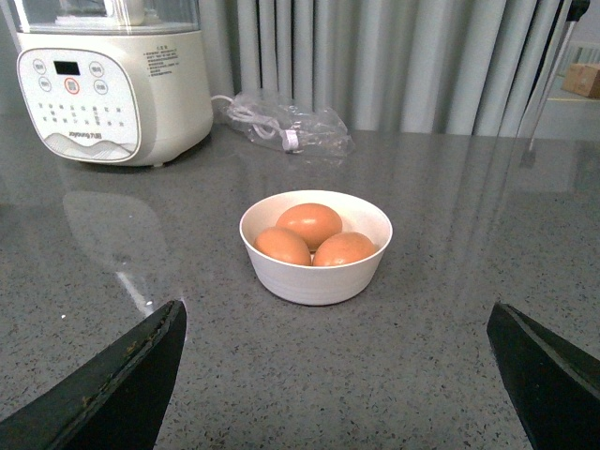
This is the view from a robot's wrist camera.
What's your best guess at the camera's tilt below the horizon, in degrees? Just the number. 30
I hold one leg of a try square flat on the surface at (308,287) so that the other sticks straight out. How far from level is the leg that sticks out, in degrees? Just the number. 14
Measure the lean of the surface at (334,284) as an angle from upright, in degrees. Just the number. 15
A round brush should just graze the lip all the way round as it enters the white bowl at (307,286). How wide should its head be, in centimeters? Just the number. 11.0
